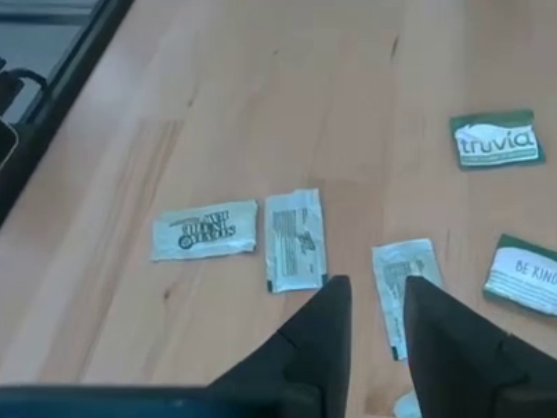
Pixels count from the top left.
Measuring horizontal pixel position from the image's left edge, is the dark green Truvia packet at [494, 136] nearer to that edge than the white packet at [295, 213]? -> no
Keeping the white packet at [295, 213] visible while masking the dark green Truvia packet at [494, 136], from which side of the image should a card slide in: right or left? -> right
